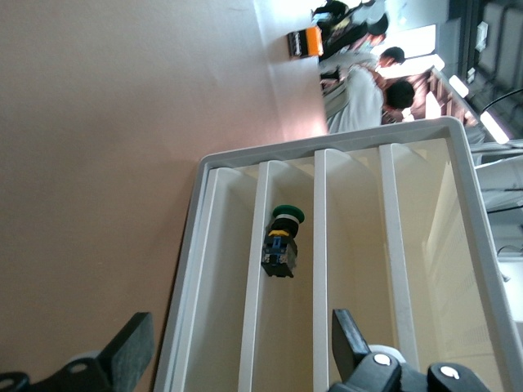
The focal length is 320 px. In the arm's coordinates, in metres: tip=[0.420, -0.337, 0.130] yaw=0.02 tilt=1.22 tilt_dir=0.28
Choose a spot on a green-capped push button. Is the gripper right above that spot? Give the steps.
Green-capped push button: pixel (282, 240)
Spot straight below the gripper: (58, 306)
Gap right in the image ≈ 0.170 m
Gap up in the image ≈ 0.046 m
Image right, in the arm's axes = (cos(yaw), sin(yaw)) = (cos(0.02), sin(0.02)) = (1.000, 0.020)
Image up, in the arm's axes = (-sin(yaw), cos(yaw)) = (-0.020, 1.000)
Move = gap right × image right + gap up × image up = 0.170 × (1.000, 0.020) + 0.046 × (-0.020, 1.000) = (0.169, 0.049) m
Target = tip + move = (0.420, -0.337) + (0.169, 0.049) = (0.589, -0.288) m
Distance to move = √(0.169² + 0.049²) = 0.176 m
Lined up (within 0.02 m)? 0.176 ≥ 0.02, so no
